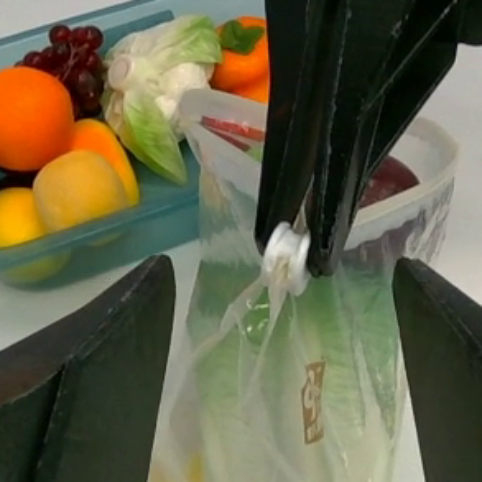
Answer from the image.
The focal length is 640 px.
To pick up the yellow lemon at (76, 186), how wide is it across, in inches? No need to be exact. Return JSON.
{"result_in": 2}
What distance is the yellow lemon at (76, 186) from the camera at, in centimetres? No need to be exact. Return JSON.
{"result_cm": 43}
